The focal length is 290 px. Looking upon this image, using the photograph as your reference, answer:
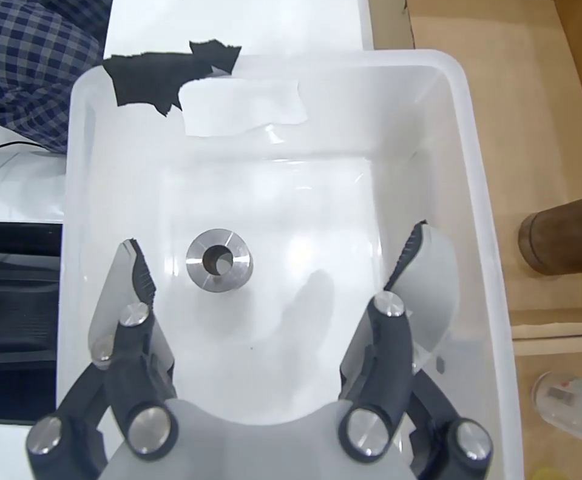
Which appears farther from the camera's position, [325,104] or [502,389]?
[325,104]

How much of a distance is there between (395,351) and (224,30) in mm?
291

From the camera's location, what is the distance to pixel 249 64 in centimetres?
13.9

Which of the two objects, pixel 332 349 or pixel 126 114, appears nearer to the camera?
pixel 126 114

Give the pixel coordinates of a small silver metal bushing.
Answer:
[219, 260]

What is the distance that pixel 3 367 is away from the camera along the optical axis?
44.4 centimetres

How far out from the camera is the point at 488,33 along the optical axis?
0.261 metres

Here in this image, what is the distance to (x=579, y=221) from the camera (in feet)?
0.610

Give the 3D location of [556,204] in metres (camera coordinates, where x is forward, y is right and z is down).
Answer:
(0.241, 0.223, -0.029)

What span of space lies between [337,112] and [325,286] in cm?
12.4

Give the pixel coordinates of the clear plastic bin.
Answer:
(476, 166)

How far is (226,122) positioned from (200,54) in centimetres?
5.3

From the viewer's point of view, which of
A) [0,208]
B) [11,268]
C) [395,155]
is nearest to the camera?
[395,155]

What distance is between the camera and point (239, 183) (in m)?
0.229

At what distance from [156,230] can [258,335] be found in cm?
11.2

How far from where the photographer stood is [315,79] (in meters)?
0.150

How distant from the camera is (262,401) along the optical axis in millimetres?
210

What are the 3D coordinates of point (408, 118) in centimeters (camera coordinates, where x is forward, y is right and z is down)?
(18.4, 7.5, -7.8)

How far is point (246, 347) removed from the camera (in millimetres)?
214
